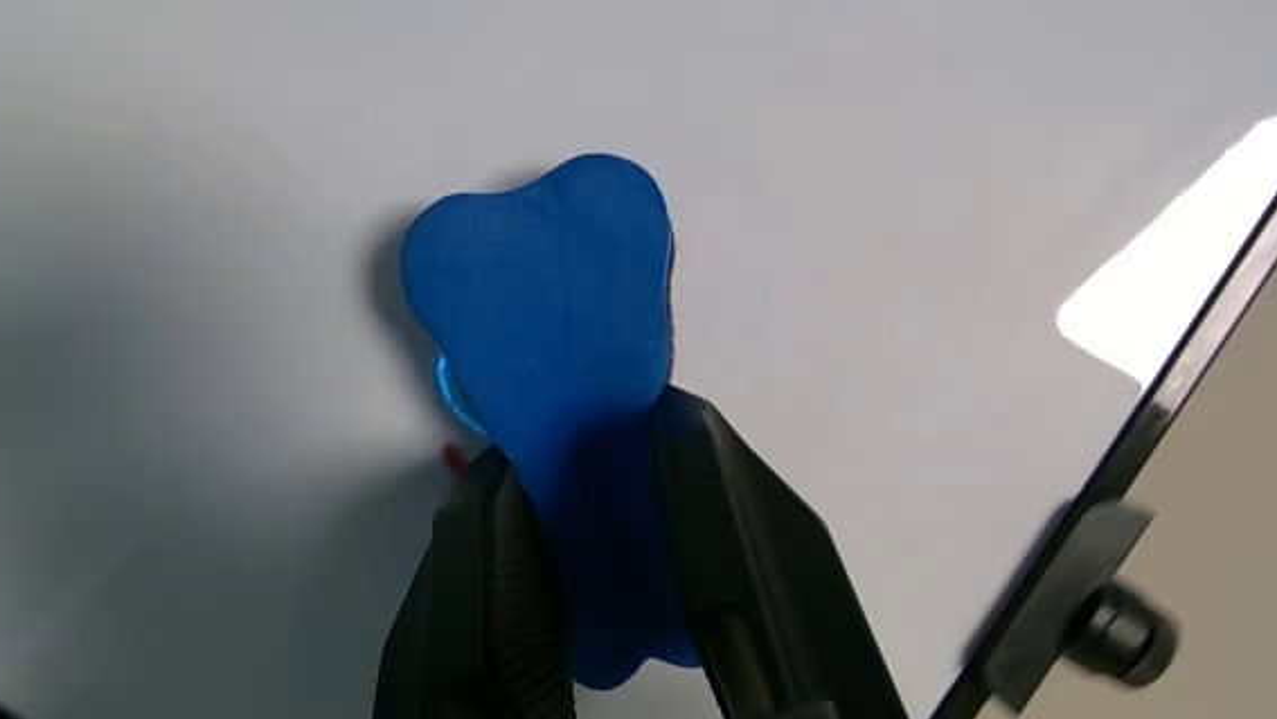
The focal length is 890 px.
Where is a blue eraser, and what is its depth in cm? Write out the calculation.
Position in the image: (552, 343)
Endpoints: (518, 187), (646, 659)
Span in the image = sqrt((646 - 518)**2 + (659 - 187)**2) = 489 px
Physical span ~ 7.3 cm
Distance from the camera = focal length * physical span / span in the image = 890 * 7.3 / 489 = 13.3 cm
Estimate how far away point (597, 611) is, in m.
0.131
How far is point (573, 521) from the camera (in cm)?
12.9
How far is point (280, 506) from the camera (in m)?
0.165
